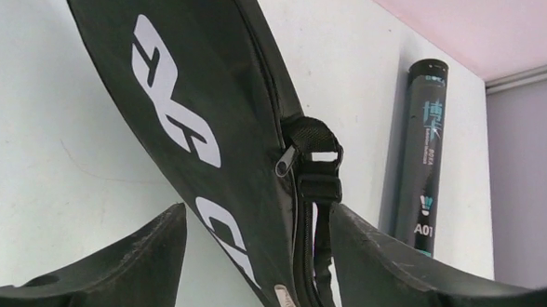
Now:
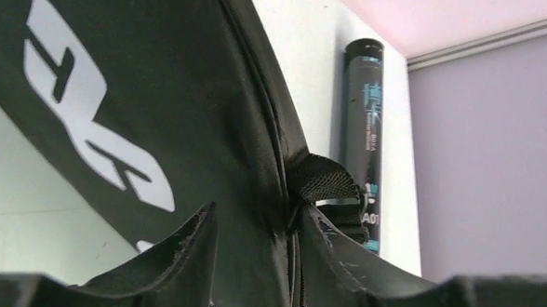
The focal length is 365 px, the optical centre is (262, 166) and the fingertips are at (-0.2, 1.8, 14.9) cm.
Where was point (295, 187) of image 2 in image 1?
[289, 135]
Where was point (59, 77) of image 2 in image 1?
[150, 68]
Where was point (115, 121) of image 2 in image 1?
[184, 97]
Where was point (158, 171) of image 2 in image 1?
[210, 134]
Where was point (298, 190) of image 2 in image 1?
[291, 136]
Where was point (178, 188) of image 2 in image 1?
[222, 146]
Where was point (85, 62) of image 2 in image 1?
[165, 56]
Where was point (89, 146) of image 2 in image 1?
[168, 119]
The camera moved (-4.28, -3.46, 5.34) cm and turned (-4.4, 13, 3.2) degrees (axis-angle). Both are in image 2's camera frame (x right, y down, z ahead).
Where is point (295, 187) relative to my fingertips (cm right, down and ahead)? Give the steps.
Same point in image 1: (289, 135)
Lens distortion: small
Without the rotation = (289, 135) rotated by (4.4, -13, -3.2) degrees = (203, 107)
Shift in x = 203 − 295 = -92 px
Pixels from centre = 203 − 262 = -59 px
Depth = (focal length × move right − pixels from centre × move ahead) ÷ shift = (365 × (-4.28) − (-59) × 5.34) ÷ (-92) = (-1562.2 − (-315.06)) ÷ (-92) = -1247.14 ÷ (-92) = 13.6 cm
Right of the camera = (x − centre x) × depth ÷ focal length = (295 − 262) × 13.6 ÷ 365 = 1.2 cm
Down from the camera = (y − centre y) × depth ÷ focal length = (187 − 166) × 13.6 ÷ 365 = 0.8 cm
From the fingertips = (right, down, depth) − fingertips = (1.2, 0.8, 13.6) − (-0.2, 1.8, 14.9) = (1.4, -1.0, -1.3) cm
Would the fingertips close on that exact spot? maybe
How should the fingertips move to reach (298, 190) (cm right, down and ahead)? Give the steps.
Same point in image 1: (291, 136)
Lens distortion: small
Without the rotation = (291, 136) rotated by (4.4, -13, -3.2) degrees = (205, 108)
Shift in x = 205 − 298 = -93 px
Pixels from centre = 205 − 262 = -57 px
Depth = (focal length × move right − pixels from centre × move ahead) ÷ shift = (365 × (-4.28) − (-57) × 5.34) ÷ (-93) = (-1562.2 − (-304.38)) ÷ (-93) = -1257.82 ÷ (-93) = 13.5 cm
Right of the camera = (x − centre x) × depth ÷ focal length = (298 − 262) × 13.5 ÷ 365 = 1.3 cm
Down from the camera = (y − centre y) × depth ÷ focal length = (190 − 166) × 13.5 ÷ 365 = 0.9 cm
From the fingertips = (right, down, depth) − fingertips = (1.3, 0.9, 13.5) − (-0.2, 1.8, 14.9) = (1.5, -0.9, -1.4) cm
Would the fingertips close on that exact spot? maybe
